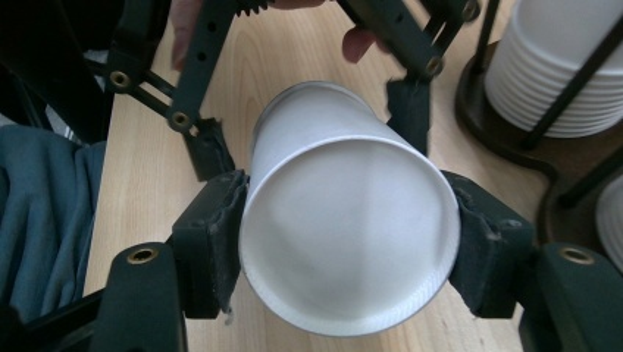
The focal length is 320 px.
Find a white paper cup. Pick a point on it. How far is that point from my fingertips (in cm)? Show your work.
Where the fingertips would meet: pixel (335, 200), depth ≈ 11.2 cm
White paper cup: pixel (348, 228), depth ≈ 7.7 cm
Forward = object depth - fingertip depth = 7.7 - 11.2 = -3.5 cm
Right of the fingertips ≈ 0.0 cm
Down from the fingertips ≈ 0.4 cm
Total distance = √(forward² + right² + down²) = √((-3.5)² + 0.0² + 0.4²) = 3.5 cm
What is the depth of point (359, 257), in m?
0.079
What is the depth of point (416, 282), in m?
0.081
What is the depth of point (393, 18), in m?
0.111
